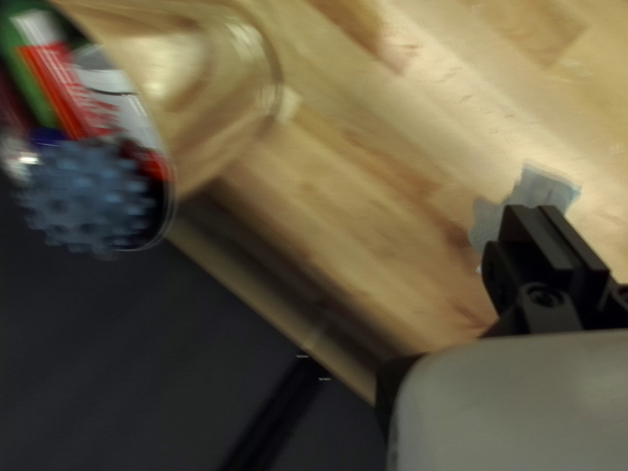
[request] From the camera, how far is the surface at (530,42)?
[reply] 11.9 inches
[request] Please identify which of the surface at (57,294) and the surface at (70,226) is nearest the camera.
[reply] The surface at (70,226)
[request] Which is nearest the camera out of the surface at (139,321) and the surface at (577,138)?
[reply] The surface at (577,138)
[request] Please report the distance between the lens and the surface at (214,419).
[reply] 21.4 inches
[request] please estimate depth for the surface at (444,337)
[reply] 18.8 inches
[request] distance the surface at (139,321) and the surface at (530,42)
[reply] 19.4 inches
